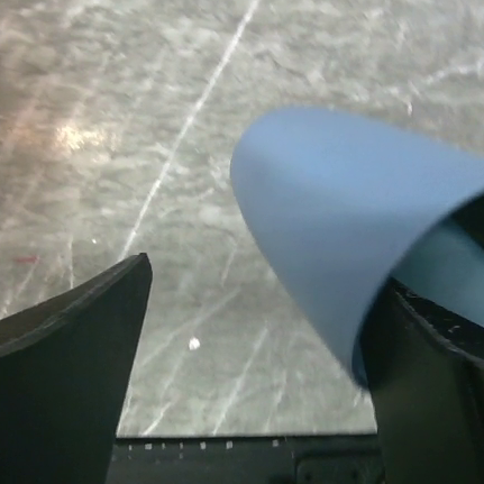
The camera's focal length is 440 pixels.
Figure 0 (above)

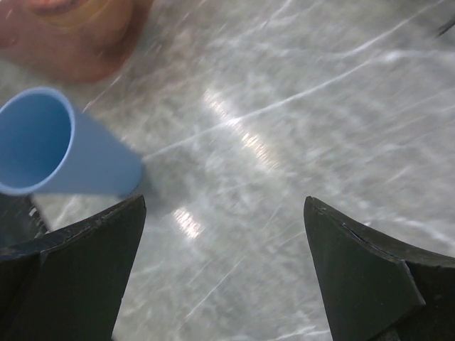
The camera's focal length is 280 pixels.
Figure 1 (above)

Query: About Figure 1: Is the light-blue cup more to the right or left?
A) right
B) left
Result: B
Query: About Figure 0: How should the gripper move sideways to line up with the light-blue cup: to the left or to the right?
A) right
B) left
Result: A
